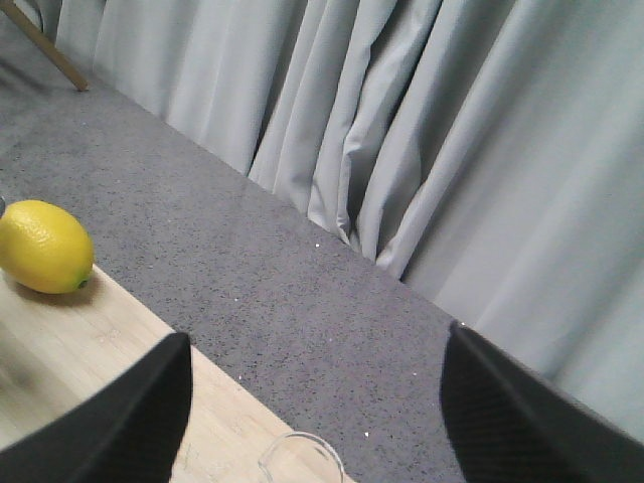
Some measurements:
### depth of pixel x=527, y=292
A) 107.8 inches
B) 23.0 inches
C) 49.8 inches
B

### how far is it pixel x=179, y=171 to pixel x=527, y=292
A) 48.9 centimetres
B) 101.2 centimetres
A

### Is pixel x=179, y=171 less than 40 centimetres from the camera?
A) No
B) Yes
A

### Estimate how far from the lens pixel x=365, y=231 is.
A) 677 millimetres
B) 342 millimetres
A

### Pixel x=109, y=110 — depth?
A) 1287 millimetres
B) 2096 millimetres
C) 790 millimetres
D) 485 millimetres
C

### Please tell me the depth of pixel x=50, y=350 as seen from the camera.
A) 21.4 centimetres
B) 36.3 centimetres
B

